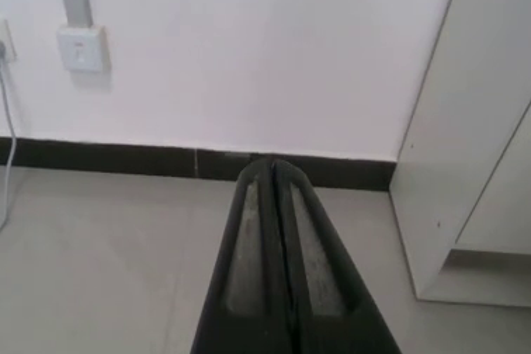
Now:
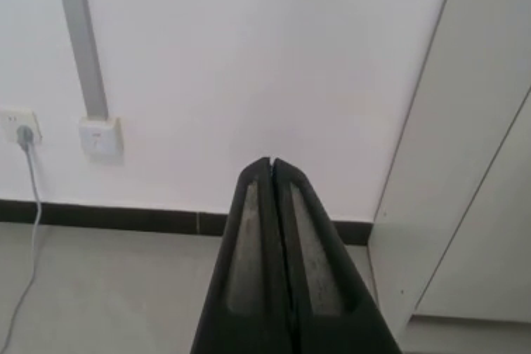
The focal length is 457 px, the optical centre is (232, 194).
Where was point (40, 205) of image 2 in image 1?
[15, 141]
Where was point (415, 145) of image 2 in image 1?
[451, 48]
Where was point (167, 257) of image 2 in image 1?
[161, 201]
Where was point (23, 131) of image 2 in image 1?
out of view
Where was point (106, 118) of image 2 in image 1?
[89, 25]
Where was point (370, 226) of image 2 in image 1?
[392, 166]
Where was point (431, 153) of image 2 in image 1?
[476, 45]
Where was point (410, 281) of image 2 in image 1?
[450, 208]
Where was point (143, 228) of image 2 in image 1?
[134, 170]
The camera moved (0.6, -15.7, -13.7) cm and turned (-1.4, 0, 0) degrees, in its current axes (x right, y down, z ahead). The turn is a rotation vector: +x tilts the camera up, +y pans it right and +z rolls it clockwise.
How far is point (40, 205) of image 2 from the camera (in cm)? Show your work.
Match in image 1: (15, 141)
Lens distortion: small
Corrected for the turn = (15, 141) rotated by (1.4, 0, 0) degrees = (14, 130)
Parallax in y = 130 - 205 = -75 px
Pixels from centre = 130 - 194 = -64 px
Depth = (focal length × move down - pixels from centre × move ahead) / parallax = (457 × (-15.7) - (-64) × (-13.7)) / (-75) = (-7174.9 - 876.8) / (-75) = -8051.7 / (-75) = 107.4 cm
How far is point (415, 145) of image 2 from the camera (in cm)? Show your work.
Match in image 1: (451, 48)
Lens distortion: small
Corrected for the turn = (451, 48) rotated by (1.4, 0, 0) degrees = (453, 36)
Parallax in y = 36 - 145 = -109 px
Pixels from centre = 36 - 194 = -158 px
Depth = (focal length × move down - pixels from centre × move ahead) / parallax = (457 × (-15.7) - (-158) × (-13.7)) / (-109) = (-7174.9 - 2164.6) / (-109) = -9339.5 / (-109) = 85.7 cm
